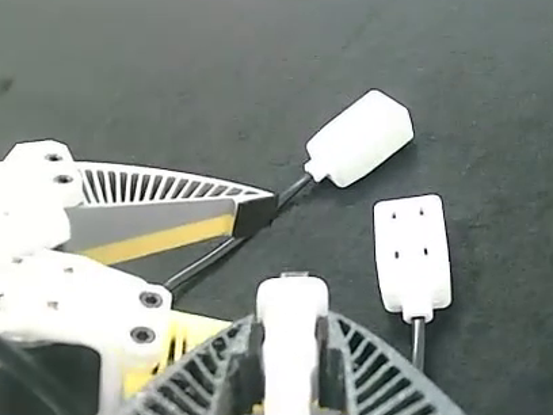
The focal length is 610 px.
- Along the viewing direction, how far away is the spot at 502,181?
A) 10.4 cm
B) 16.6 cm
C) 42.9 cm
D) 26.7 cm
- D
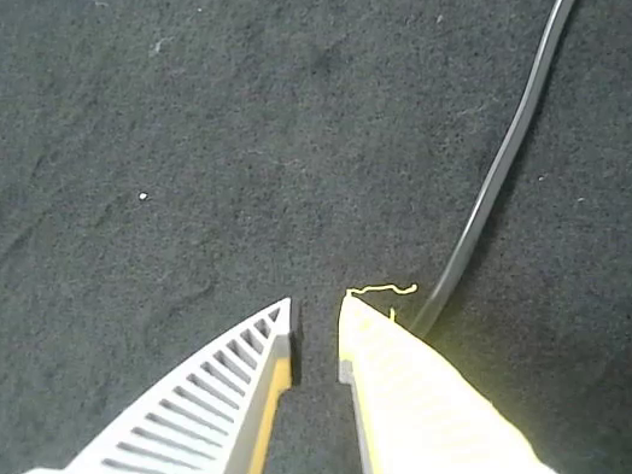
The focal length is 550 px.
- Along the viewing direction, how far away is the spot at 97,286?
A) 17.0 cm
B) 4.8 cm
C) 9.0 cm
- A
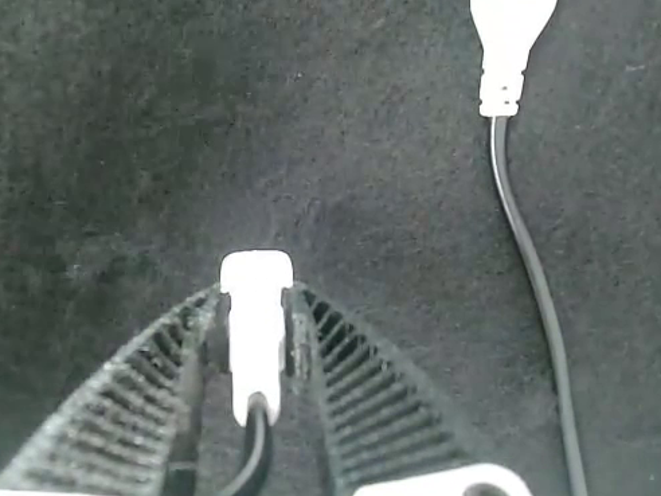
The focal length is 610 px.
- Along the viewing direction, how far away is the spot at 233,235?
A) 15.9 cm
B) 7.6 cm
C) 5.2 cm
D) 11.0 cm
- A
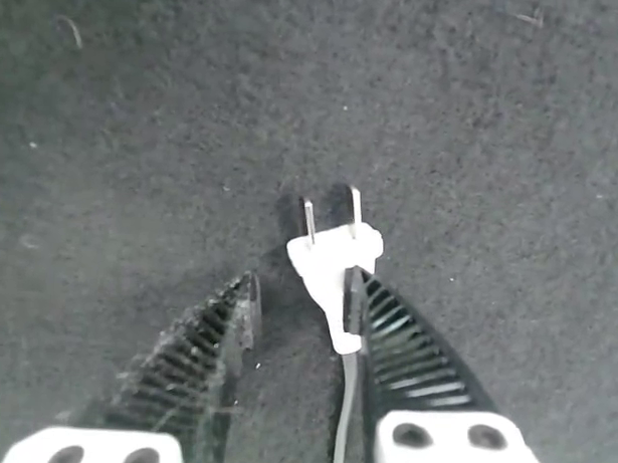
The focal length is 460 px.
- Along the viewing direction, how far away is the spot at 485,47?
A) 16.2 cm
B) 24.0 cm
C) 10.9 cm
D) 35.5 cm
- C
